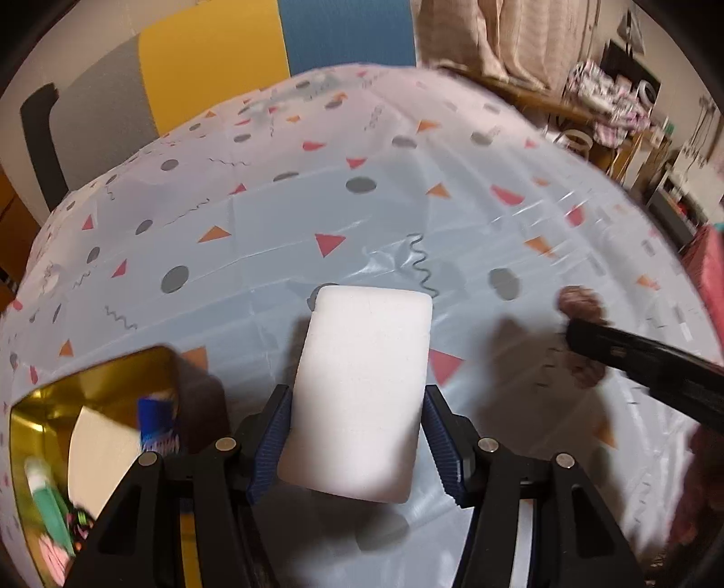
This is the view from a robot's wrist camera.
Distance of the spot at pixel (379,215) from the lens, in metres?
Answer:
approx. 0.238 m
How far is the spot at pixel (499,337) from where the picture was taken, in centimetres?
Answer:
approx. 18.0 cm
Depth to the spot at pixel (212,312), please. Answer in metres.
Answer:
approx. 0.191 m
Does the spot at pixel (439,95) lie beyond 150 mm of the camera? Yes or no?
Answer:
yes
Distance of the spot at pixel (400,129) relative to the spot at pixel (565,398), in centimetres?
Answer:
approx. 34.9 cm
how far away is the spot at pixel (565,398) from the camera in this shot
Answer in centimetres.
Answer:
approx. 15.5 cm
